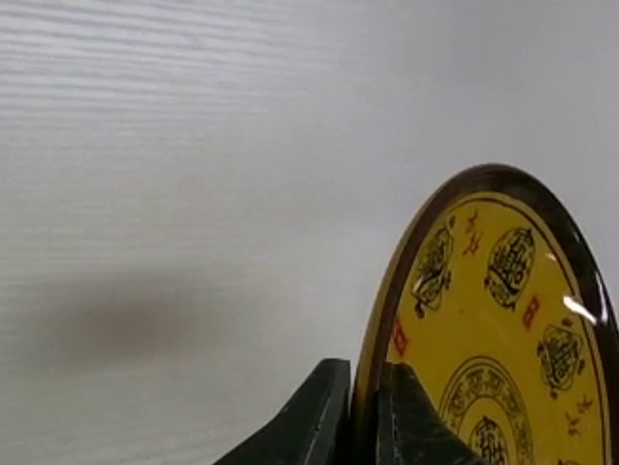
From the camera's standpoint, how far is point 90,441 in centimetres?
26.5

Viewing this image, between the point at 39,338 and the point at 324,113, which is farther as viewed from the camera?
the point at 324,113

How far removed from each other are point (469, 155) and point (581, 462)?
0.192 m

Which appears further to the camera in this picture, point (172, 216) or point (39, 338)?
point (172, 216)

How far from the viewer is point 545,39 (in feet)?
1.307

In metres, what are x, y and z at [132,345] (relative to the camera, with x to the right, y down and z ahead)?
(-0.063, 0.041, 0.273)

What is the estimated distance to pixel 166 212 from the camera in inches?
11.02

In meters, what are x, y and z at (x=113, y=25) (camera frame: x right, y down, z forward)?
(-0.066, -0.070, 0.268)

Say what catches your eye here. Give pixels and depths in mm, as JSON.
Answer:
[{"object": "plate", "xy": [513, 342], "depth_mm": 198}]

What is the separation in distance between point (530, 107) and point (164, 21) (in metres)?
0.204

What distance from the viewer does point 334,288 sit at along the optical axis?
32.3cm

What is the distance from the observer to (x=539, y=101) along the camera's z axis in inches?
15.65

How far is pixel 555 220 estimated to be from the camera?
20.9 cm

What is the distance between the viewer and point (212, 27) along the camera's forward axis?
11.36 inches

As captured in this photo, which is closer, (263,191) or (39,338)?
(39,338)

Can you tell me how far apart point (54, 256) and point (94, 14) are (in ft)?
0.269

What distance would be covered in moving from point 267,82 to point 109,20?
0.063 metres

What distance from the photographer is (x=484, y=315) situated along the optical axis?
190 mm
